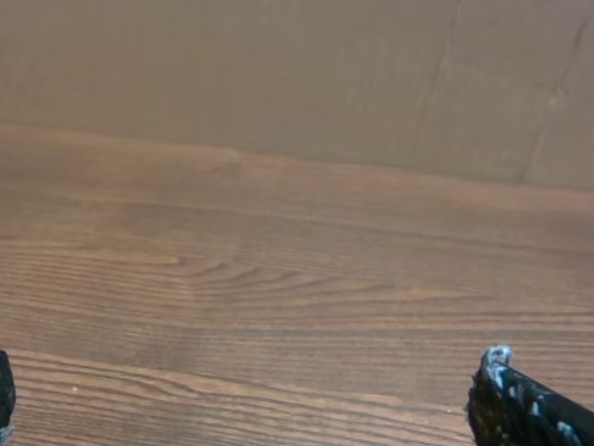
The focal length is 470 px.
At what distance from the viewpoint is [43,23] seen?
1.755 ft

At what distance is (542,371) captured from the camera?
349mm

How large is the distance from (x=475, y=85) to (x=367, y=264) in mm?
294

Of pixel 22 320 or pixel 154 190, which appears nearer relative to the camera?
pixel 22 320

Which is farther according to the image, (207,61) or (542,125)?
(542,125)

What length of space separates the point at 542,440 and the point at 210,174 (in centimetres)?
49.3

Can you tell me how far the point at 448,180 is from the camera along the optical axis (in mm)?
614

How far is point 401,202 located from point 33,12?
493 millimetres

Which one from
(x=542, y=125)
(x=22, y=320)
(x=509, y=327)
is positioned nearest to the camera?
(x=22, y=320)

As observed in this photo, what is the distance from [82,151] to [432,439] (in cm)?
48.4

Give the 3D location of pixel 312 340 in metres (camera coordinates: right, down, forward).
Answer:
(0.010, 0.084, 0.340)

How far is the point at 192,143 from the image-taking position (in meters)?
0.615

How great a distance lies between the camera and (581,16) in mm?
546

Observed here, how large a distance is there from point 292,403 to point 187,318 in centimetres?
9.9

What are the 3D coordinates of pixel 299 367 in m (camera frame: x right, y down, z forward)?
(0.001, 0.096, 0.316)

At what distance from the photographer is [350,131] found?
23.95 inches

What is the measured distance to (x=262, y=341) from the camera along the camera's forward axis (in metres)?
0.331

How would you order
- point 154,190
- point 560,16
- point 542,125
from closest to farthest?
point 154,190 < point 560,16 < point 542,125

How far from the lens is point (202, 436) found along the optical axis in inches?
10.29

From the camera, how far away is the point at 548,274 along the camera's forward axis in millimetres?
460

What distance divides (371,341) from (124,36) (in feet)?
1.488

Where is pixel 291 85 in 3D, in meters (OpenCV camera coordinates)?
(-0.008, -0.170, 0.578)

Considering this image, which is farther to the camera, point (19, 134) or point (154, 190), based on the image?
point (19, 134)
